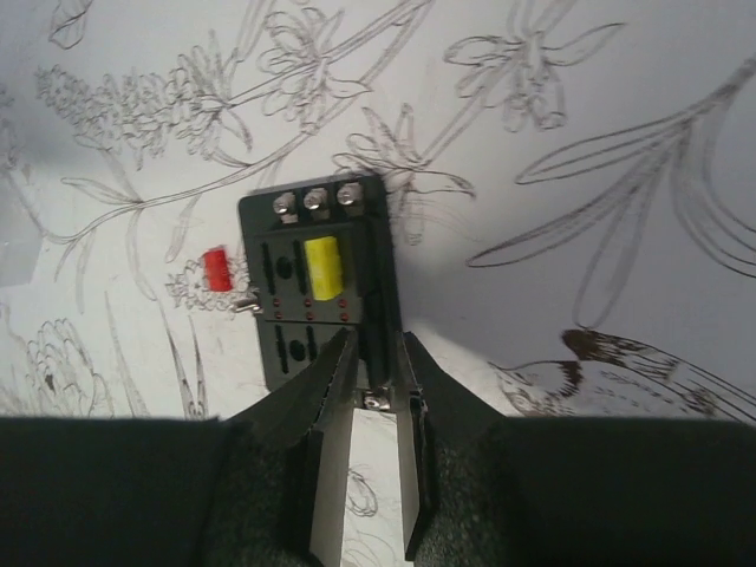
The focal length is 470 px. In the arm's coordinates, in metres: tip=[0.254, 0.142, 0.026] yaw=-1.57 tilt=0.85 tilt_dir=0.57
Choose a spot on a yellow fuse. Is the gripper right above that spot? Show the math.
Yellow fuse: at (321, 251)
Going straight down, the gripper lands at: (372, 338)
Error right in the picture ~ -0.011 m
Error up in the picture ~ 0.029 m
Picture right, in the arm's axes = (cos(yaw), sin(yaw)) = (cos(-1.57), sin(-1.57)) = (0.001, -1.000)
Picture up, in the arm's axes = (-sin(yaw), cos(yaw)) = (1.000, 0.001)
Move = error right * picture right + error up * picture up = -0.011 * (0.001, -1.000) + 0.029 * (1.000, 0.001) = (0.029, 0.011) m
Target = tip + move = (0.254, 0.142) + (0.029, 0.011) = (0.283, 0.153) m
Distance to move = sqrt(0.029**2 + 0.011**2) = 0.031 m
Lined up (within 0.02 m)? 0.031 >= 0.02, so no
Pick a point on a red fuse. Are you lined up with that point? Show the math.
Red fuse: at (216, 262)
Going straight down, the gripper lands at: (372, 338)
Error right in the picture ~ -0.094 m
Error up in the picture ~ 0.016 m
Picture right, in the arm's axes = (cos(yaw), sin(yaw)) = (cos(-1.57), sin(-1.57)) = (0.001, -1.000)
Picture up, in the arm's axes = (-sin(yaw), cos(yaw)) = (1.000, 0.001)
Move = error right * picture right + error up * picture up = -0.094 * (0.001, -1.000) + 0.016 * (1.000, 0.001) = (0.016, 0.094) m
Target = tip + move = (0.254, 0.142) + (0.016, 0.094) = (0.270, 0.236) m
Distance to move = sqrt(0.016**2 + 0.094**2) = 0.095 m
Lined up (within 0.02 m)? 0.095 >= 0.02, so no
